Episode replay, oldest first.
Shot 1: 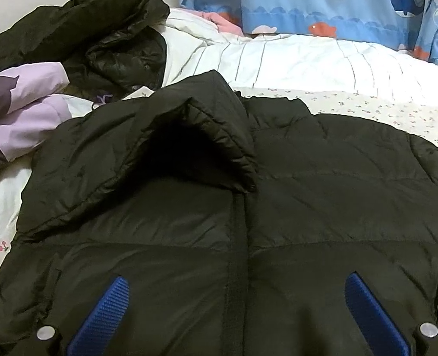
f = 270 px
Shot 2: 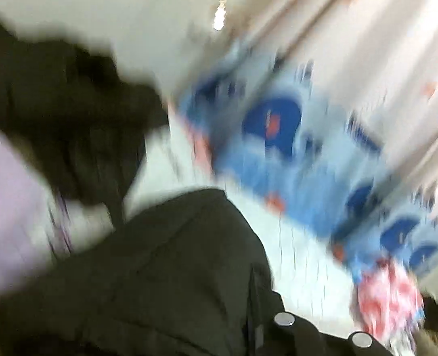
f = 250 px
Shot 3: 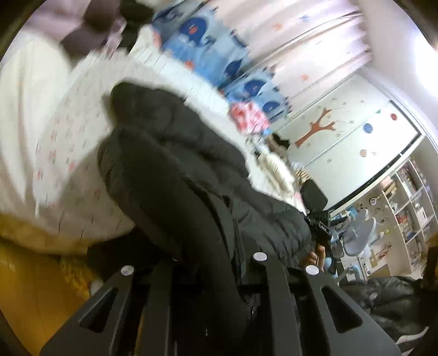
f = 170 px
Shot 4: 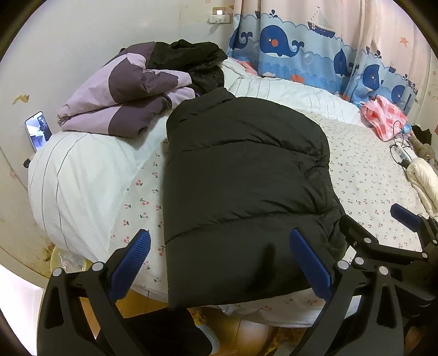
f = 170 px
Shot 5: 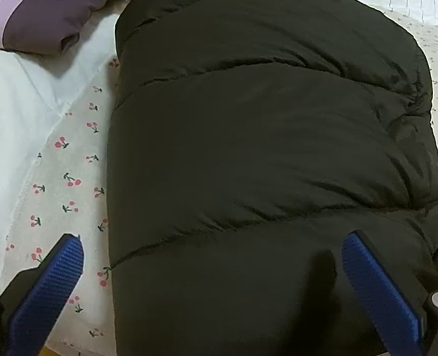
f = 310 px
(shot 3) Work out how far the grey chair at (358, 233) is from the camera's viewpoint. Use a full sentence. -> The distance between the lens and the grey chair at (358, 233) is 33.9 inches.
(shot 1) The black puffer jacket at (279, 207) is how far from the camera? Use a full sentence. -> The black puffer jacket at (279, 207) is at a depth of 8.7 inches.
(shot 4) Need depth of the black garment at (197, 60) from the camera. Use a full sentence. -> From where the picture was taken, the black garment at (197, 60) is about 23.3 inches away.
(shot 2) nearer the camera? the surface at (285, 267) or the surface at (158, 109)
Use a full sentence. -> Looking at the surface at (285, 267) and the surface at (158, 109), the camera sits closer to the surface at (158, 109).
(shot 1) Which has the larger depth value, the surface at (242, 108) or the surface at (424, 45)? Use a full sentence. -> Between the surface at (242, 108) and the surface at (424, 45), the greater distance from the camera belongs to the surface at (424, 45).
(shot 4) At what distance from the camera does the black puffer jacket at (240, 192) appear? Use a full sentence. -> In camera coordinates, the black puffer jacket at (240, 192) has a depth of 6.4 inches.
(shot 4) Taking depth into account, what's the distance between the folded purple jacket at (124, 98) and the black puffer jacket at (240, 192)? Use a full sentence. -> A straight line from the folded purple jacket at (124, 98) to the black puffer jacket at (240, 192) would be 12.2 inches long.
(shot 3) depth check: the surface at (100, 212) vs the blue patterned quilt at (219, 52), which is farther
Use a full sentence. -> Of the surface at (100, 212) and the blue patterned quilt at (219, 52), the more remote from the camera is the blue patterned quilt at (219, 52).
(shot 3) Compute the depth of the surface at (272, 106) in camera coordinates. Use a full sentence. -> From where the picture was taken, the surface at (272, 106) is about 63.5 inches away.
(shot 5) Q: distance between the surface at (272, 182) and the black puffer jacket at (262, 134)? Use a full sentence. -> As the crow flies, the surface at (272, 182) to the black puffer jacket at (262, 134) is 1.1 inches.
